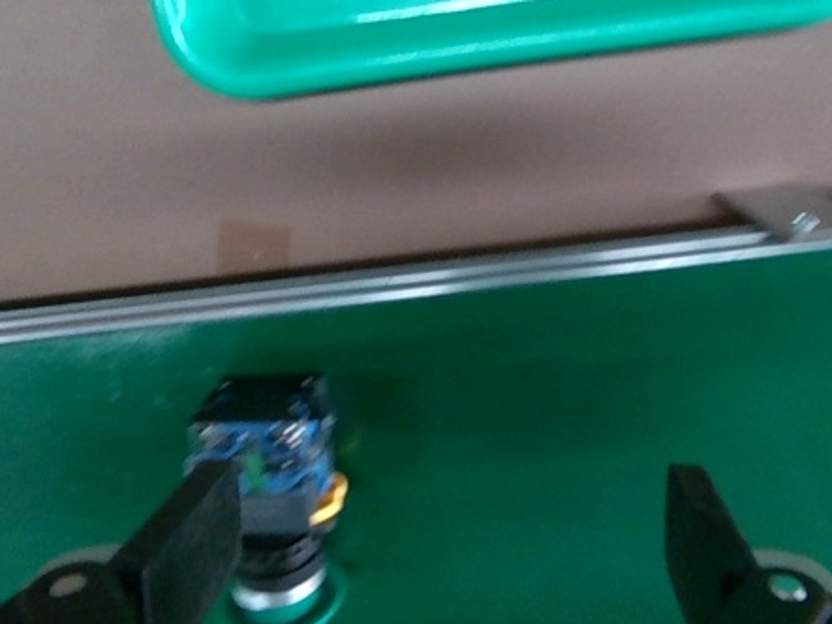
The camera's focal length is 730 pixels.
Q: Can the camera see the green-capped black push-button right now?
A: yep
